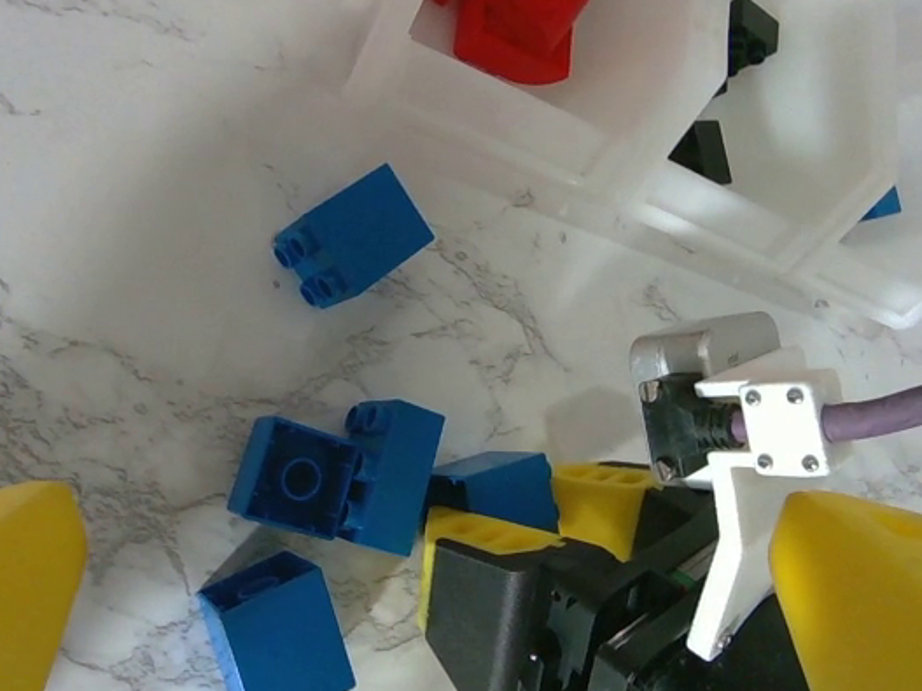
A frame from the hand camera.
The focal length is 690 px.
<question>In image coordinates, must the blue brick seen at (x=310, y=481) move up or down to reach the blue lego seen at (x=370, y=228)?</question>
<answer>Up.</answer>
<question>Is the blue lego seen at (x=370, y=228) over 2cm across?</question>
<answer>Yes.</answer>
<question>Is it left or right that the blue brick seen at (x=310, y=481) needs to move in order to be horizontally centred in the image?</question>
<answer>Right.</answer>
